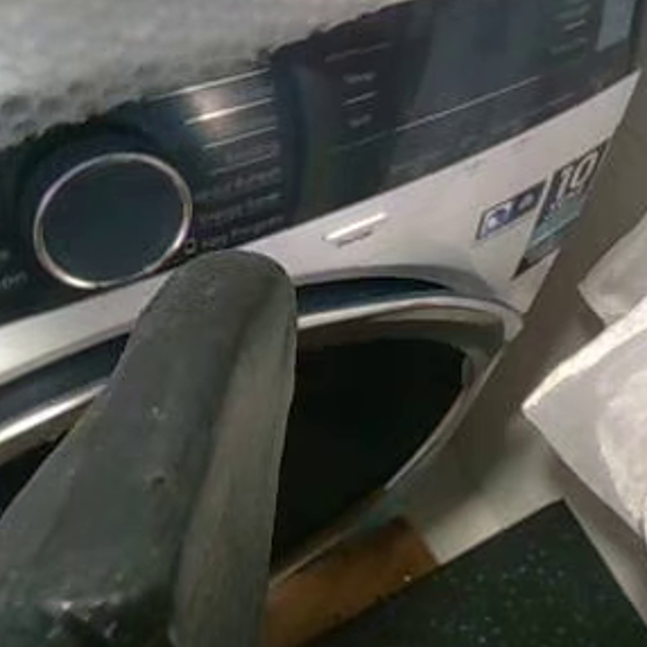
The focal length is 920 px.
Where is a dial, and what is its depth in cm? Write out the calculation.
Position in the image: (105, 218)
Edges: (29, 230), (187, 190)
Size in the image = sqrt((187 - 29)^2 + (230 - 190)^2) = 163 px
Actual size: about 4.9 cm
Distance = focal length * actual size / size in the image = 920 * 4.9 / 163 = 27.7 cm
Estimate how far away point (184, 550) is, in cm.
5.8
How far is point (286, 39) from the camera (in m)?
0.279
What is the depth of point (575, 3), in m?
0.396
